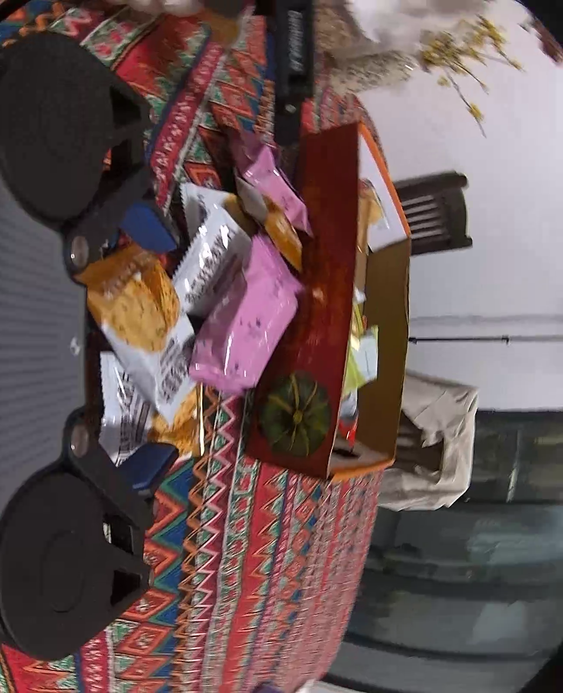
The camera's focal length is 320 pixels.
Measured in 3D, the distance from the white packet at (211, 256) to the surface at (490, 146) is 90.4cm.
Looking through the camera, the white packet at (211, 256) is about 16.4cm away.
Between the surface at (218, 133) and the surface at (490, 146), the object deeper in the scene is the surface at (490, 146).
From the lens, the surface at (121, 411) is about 13.7cm away.
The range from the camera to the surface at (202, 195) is 18.3cm.
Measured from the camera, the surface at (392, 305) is 41.2cm away.
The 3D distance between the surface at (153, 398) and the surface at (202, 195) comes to 12.5cm.
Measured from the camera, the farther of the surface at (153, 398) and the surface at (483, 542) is the surface at (483, 542).
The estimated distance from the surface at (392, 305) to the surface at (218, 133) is 31.9cm.
